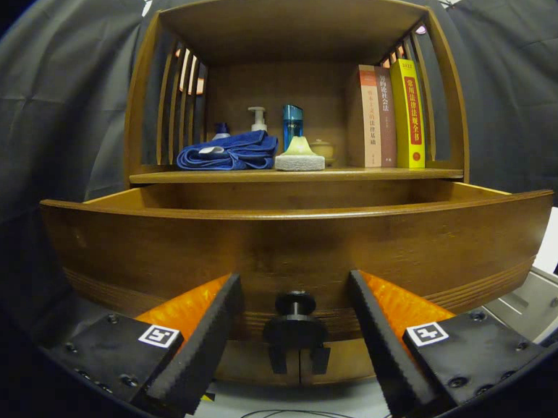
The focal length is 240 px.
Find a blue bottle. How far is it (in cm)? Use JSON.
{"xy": [291, 111], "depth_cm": 65.5}
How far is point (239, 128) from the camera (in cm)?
73.0
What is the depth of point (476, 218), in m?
0.15
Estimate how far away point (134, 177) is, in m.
0.35
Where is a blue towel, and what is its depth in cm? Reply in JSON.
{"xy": [243, 151], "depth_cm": 46.4}
